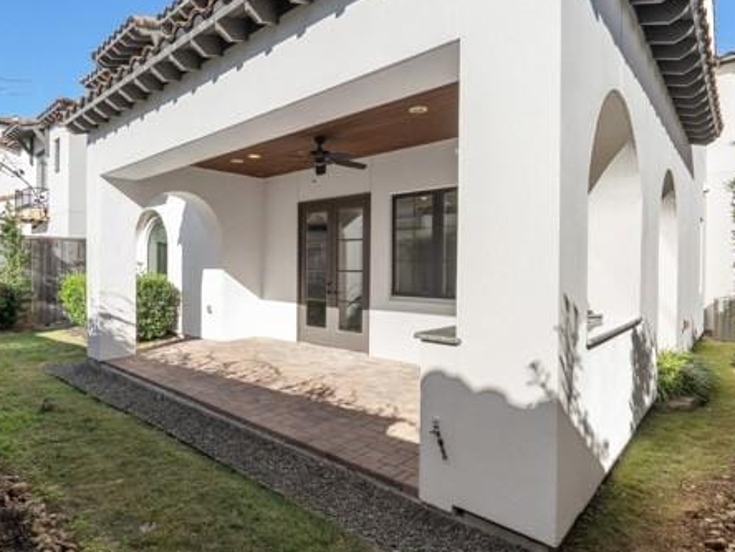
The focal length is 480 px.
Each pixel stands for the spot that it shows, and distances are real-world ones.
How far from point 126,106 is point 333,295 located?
5.16 metres

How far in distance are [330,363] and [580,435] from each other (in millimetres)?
5437

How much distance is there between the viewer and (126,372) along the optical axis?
24.9 ft

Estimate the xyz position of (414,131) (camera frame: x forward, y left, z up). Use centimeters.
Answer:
(753, -69, 221)

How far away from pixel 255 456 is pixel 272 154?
18.8 feet

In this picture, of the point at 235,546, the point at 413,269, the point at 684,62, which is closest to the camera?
the point at 235,546

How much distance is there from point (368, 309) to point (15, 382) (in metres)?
6.20

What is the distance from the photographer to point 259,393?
6601mm

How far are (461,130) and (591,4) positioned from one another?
1334 mm

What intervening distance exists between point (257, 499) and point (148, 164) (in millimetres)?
5668

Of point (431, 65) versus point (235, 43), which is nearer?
point (431, 65)

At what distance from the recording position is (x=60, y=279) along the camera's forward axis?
13.9 m

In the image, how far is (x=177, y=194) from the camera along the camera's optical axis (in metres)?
9.38

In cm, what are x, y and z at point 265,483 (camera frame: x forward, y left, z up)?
(413, 91, -183)

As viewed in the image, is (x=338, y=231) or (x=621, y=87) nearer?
(x=621, y=87)

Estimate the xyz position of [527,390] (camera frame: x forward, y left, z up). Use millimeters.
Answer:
(3286, -1034, -756)

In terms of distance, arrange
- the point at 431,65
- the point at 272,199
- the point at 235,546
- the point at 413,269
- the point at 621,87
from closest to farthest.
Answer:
the point at 235,546 → the point at 431,65 → the point at 621,87 → the point at 413,269 → the point at 272,199

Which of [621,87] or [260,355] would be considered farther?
[260,355]

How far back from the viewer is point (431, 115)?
672 centimetres

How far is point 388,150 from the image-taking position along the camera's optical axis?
8.70 m

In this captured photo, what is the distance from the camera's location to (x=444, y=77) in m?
4.12

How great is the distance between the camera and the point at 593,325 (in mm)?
5476

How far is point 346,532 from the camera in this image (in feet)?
11.3
